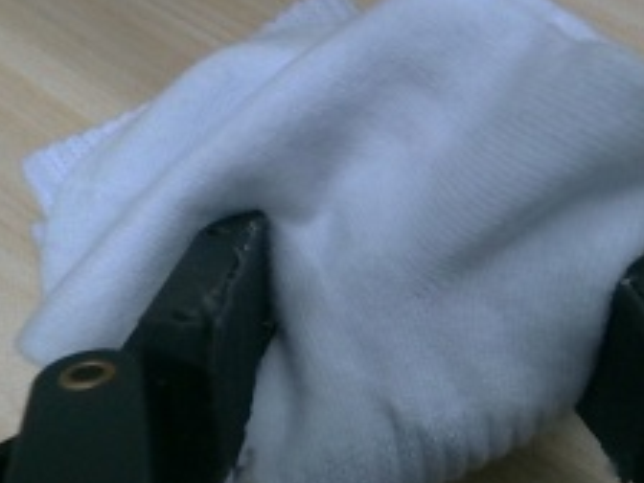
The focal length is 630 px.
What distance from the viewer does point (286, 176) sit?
0.090 meters

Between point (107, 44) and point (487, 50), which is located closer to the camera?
point (487, 50)

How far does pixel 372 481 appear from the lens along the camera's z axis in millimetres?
87

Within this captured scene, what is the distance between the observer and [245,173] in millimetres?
90

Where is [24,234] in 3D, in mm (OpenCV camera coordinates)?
(-64, -2, 138)

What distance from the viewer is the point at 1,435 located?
0.126 meters

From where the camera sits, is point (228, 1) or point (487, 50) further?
point (228, 1)

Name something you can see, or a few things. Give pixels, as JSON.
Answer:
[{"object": "bunched white knitted cloth", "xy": [424, 171]}]

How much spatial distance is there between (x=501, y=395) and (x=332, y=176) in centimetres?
3.8

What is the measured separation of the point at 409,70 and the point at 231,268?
36 mm

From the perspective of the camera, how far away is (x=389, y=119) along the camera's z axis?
8.7 centimetres

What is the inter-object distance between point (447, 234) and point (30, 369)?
93mm

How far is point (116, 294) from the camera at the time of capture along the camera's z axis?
93 mm

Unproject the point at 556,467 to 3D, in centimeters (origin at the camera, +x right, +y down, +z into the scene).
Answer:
(4.2, 4.0, 10.9)

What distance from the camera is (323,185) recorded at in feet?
0.297

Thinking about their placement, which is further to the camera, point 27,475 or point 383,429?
point 383,429

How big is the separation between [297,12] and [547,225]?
0.086 metres

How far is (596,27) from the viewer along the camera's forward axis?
0.131 m
